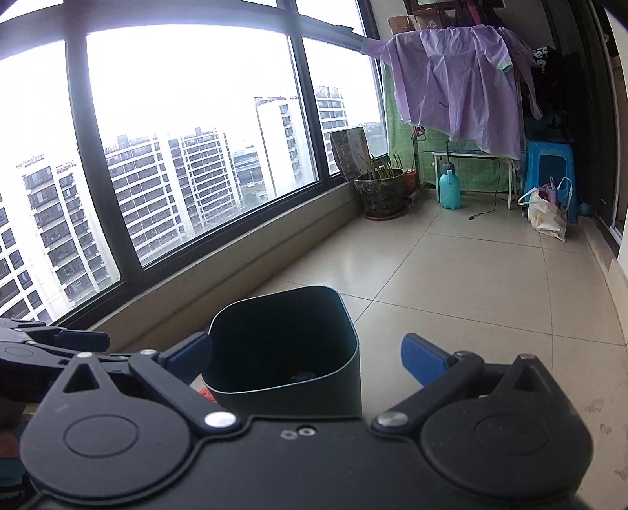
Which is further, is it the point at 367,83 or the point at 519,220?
the point at 367,83

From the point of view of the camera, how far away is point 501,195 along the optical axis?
150.8 centimetres

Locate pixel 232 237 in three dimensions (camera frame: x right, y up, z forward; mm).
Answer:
(-277, 115, 1050)

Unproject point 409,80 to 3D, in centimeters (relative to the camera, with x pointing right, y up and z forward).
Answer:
(57.8, 108.3, 135.4)

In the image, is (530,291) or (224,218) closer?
(530,291)

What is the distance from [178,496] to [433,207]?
178.3cm

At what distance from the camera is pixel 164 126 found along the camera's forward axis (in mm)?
833

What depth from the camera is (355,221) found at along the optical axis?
1.606m

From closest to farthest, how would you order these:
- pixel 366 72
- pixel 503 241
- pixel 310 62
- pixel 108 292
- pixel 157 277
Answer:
pixel 108 292 → pixel 157 277 → pixel 503 241 → pixel 310 62 → pixel 366 72

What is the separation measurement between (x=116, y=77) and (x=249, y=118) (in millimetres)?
602

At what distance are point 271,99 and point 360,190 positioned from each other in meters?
0.661

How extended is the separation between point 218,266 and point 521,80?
5.668 ft

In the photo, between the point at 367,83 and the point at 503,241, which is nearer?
the point at 503,241

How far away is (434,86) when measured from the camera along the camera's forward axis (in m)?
1.267

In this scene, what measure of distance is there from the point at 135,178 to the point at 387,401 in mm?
937

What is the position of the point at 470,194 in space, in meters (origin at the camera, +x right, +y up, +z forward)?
(1.035, 0.475, 1.627)

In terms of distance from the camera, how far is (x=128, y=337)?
27.77 inches

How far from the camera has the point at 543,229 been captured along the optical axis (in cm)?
104.0

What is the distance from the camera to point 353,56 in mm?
1704

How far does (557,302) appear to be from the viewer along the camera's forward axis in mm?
626

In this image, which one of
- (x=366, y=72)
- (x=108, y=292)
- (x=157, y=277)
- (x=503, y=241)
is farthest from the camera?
(x=366, y=72)

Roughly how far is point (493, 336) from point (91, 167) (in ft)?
3.889

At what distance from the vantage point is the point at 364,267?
1093 mm
